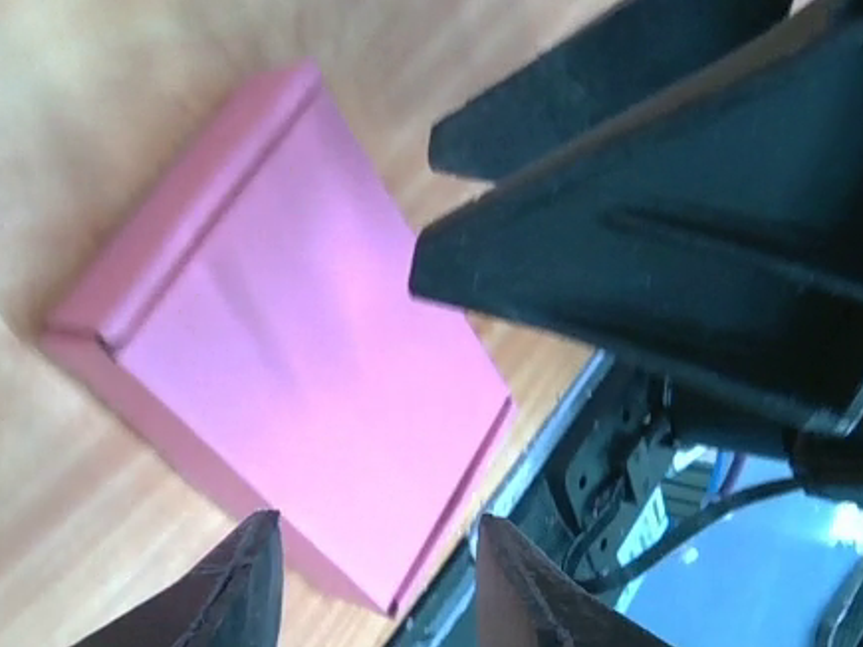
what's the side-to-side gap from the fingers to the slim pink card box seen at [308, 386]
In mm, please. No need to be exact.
17 mm left

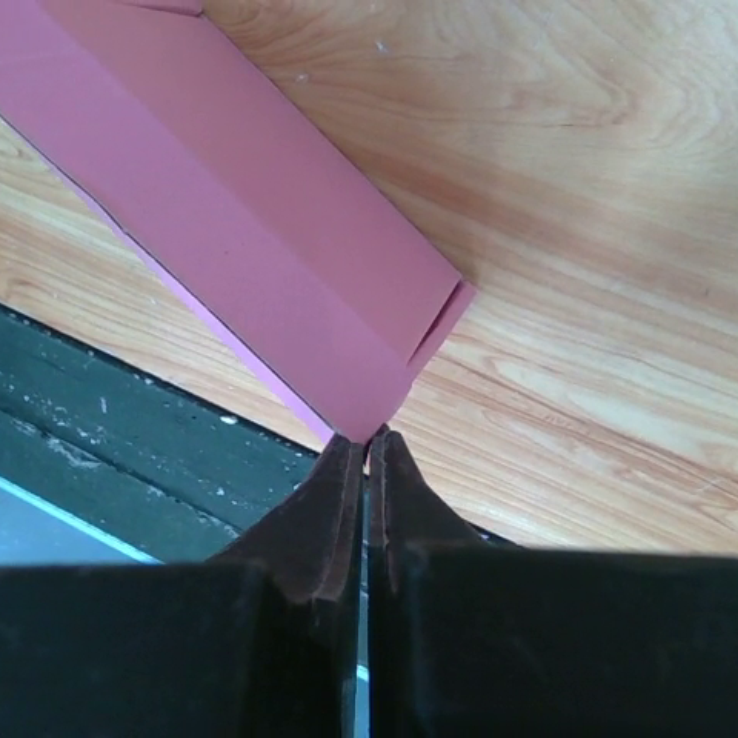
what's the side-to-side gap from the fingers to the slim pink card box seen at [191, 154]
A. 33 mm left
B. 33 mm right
A. 33 mm left

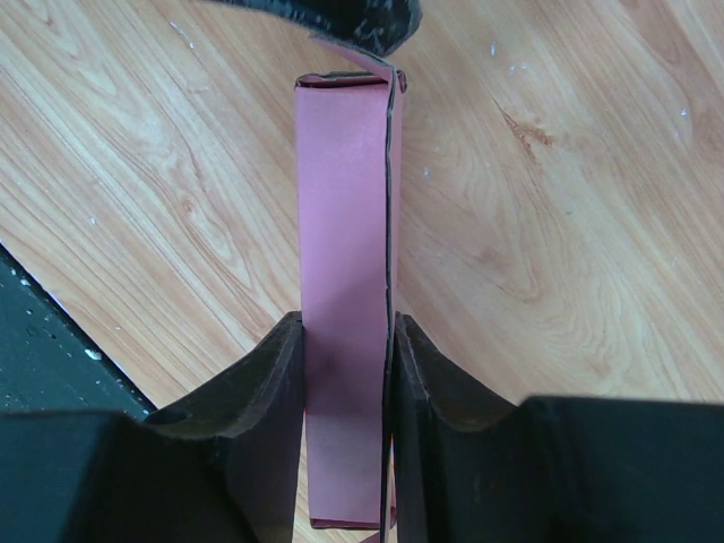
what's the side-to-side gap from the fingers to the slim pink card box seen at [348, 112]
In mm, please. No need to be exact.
7 mm right

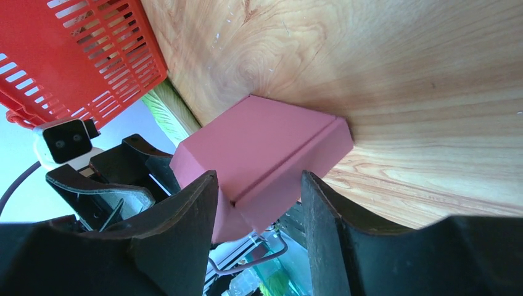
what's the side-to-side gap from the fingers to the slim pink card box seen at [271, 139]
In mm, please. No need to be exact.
14 mm right

